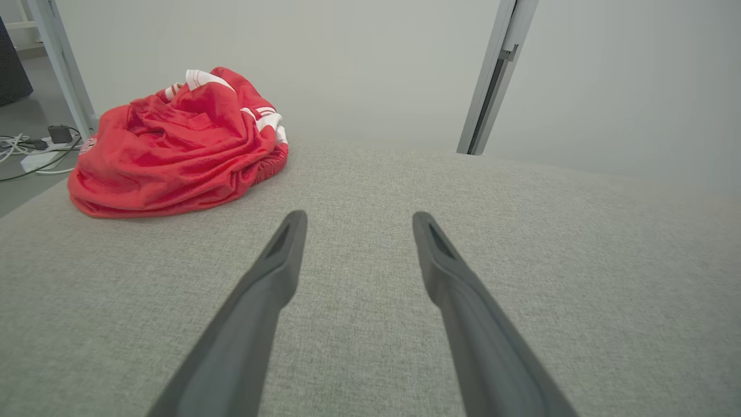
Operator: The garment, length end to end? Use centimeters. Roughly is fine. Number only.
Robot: 24
